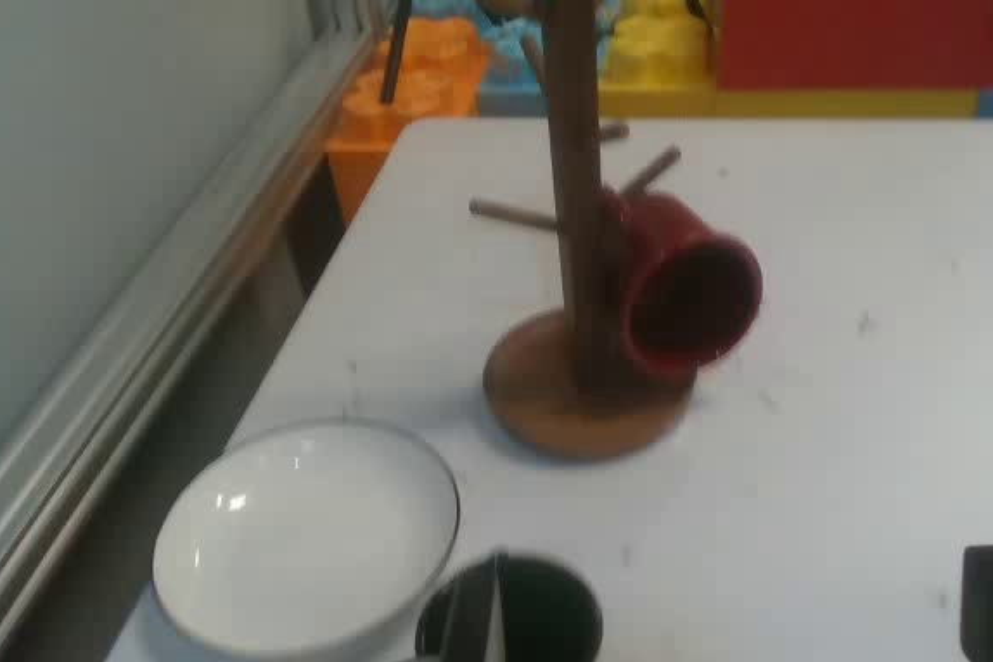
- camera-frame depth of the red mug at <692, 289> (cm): 73
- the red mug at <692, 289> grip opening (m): 0.09
